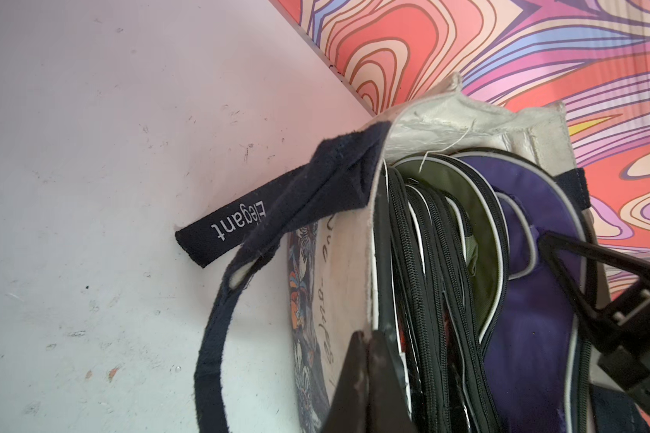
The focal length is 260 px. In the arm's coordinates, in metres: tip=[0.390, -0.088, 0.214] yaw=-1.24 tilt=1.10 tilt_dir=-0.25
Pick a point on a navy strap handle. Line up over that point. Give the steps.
Navy strap handle: pixel (240, 226)
Where the gripper would land: (191, 326)
Gap right in the picture: about 0.012 m
Gap up in the picture: about 0.078 m
Picture right, in the arm's axes = (cos(yaw), sin(yaw)) = (cos(-1.24), sin(-1.24)) = (0.325, -0.946)
Picture up, in the arm's axes = (-sin(yaw), cos(yaw)) = (0.946, 0.325)
Move = gap right * picture right + gap up * picture up = 0.012 * (0.325, -0.946) + 0.078 * (0.946, 0.325) = (0.078, 0.014) m
Target = tip + move = (0.390, -0.088) + (0.078, 0.014) = (0.468, -0.074) m
Distance to move = sqrt(0.078^2 + 0.014^2) = 0.079 m
Lined up already (within 0.02 m)? 0.079 >= 0.02, so no
